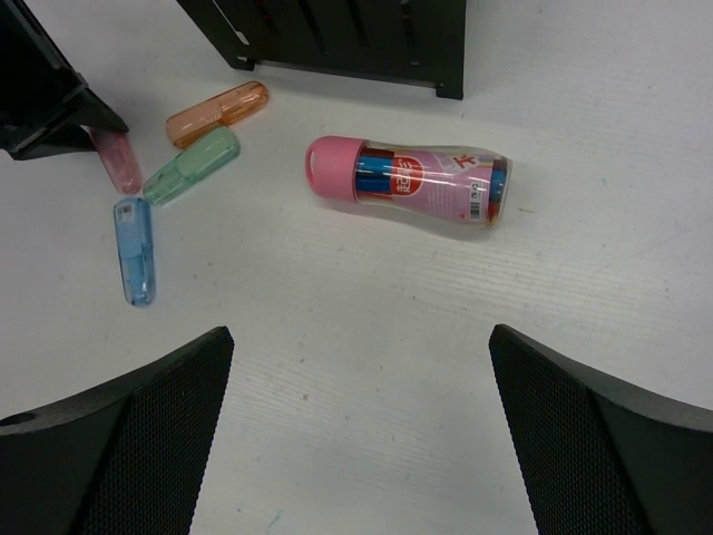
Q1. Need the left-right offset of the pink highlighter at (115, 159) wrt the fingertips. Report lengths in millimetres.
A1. 199mm to the left

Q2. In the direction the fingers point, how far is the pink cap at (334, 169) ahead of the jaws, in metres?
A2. about 0.151m

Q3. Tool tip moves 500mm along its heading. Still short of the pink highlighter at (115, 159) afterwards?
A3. nope

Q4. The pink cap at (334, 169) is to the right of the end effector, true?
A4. nope

